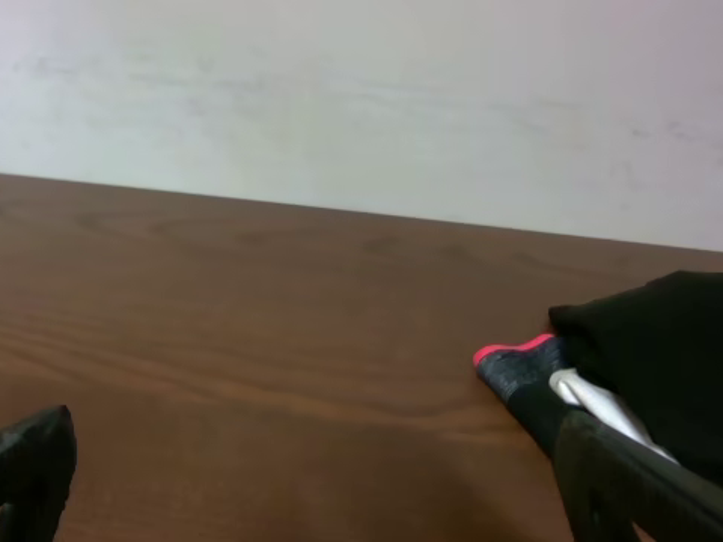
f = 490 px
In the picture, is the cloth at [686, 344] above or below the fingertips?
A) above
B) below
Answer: A)
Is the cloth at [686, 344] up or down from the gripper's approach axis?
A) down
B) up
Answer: A)
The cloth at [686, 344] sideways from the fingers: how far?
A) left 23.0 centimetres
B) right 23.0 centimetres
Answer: B)
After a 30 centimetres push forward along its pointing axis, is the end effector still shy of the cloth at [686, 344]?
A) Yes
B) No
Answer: B)
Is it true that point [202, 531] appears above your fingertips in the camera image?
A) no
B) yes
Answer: A)
